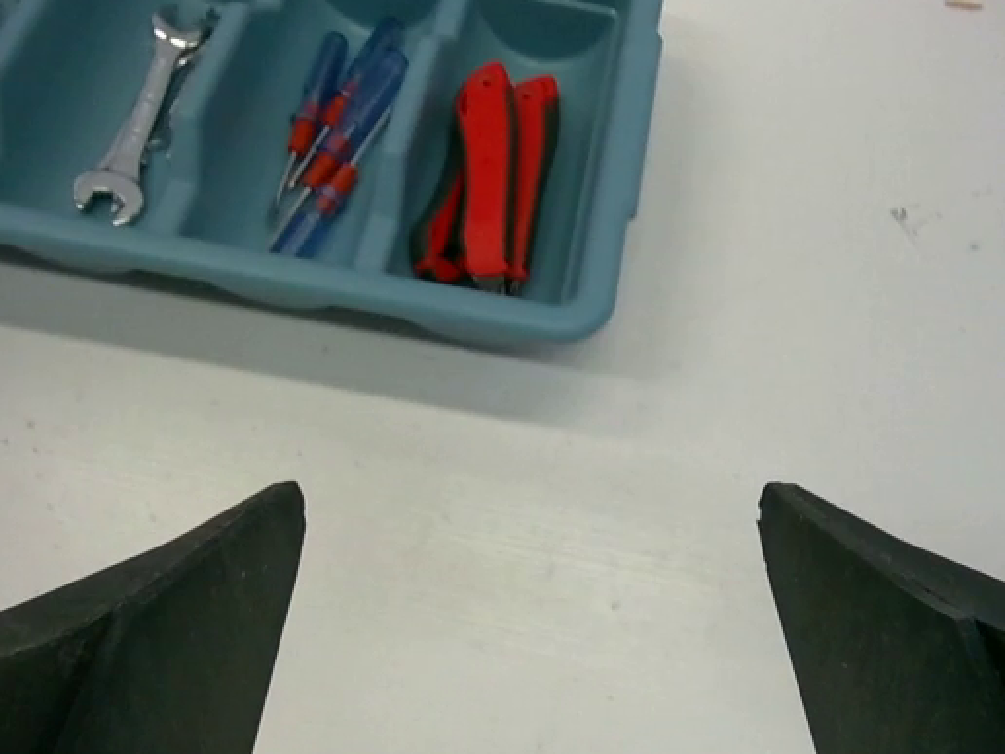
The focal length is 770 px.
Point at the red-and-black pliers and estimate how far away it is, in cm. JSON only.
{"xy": [476, 226], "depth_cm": 45.1}
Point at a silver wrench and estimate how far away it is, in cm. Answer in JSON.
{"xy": [115, 178], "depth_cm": 49.0}
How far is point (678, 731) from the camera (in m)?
0.389
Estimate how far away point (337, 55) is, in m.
0.533
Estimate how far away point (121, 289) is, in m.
0.472
